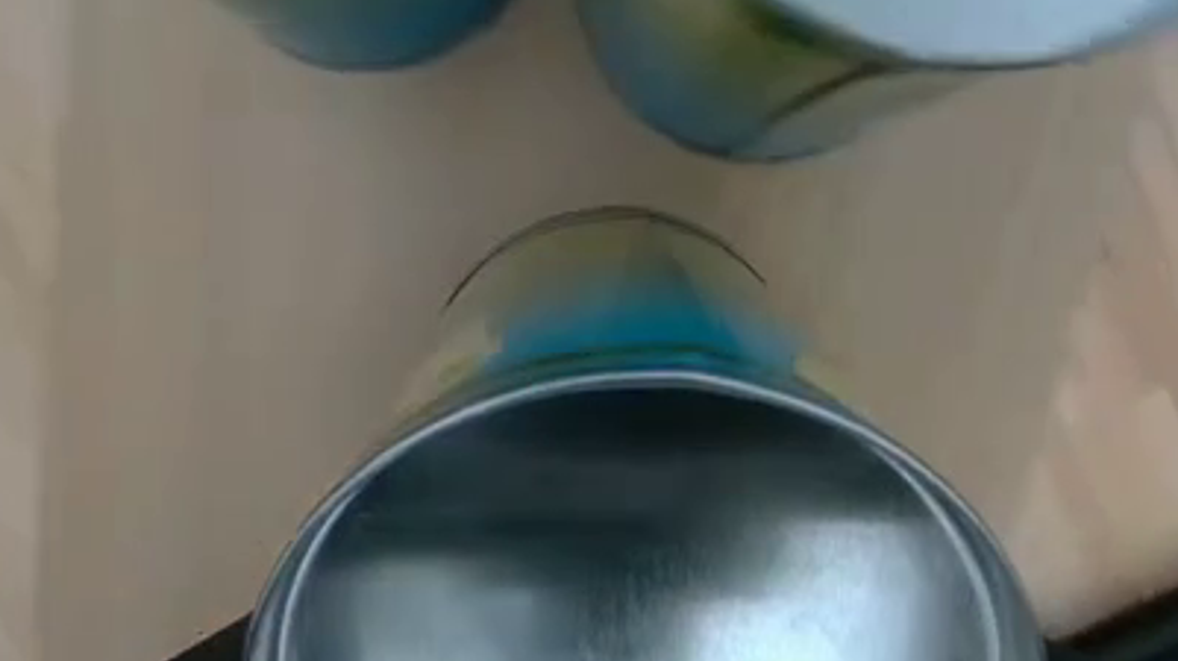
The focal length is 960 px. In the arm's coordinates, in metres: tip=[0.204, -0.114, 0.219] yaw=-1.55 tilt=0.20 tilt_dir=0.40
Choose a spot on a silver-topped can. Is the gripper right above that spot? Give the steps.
Silver-topped can: at (862, 30)
Where the gripper would land: (621, 629)
Error right in the picture ≈ 0.018 m
Error up in the picture ≈ 0.060 m
Picture right, in the arm's axes = (cos(yaw), sin(yaw)) = (cos(-1.55), sin(-1.55)) = (0.021, -1.000)
Picture up, in the arm's axes = (-sin(yaw), cos(yaw)) = (1.000, 0.021)
Move = error right × picture right + error up × picture up = 0.018 × (0.021, -1.000) + 0.060 × (1.000, 0.021) = (0.060, -0.017) m
New position = tip + move = (0.204, -0.114) + (0.060, -0.017) = (0.264, -0.131) m
Length of the move = √(0.060² + (-0.017)²) = 0.062 m
Lined up (within 0.02 m)? 0.062 ≥ 0.02, so no
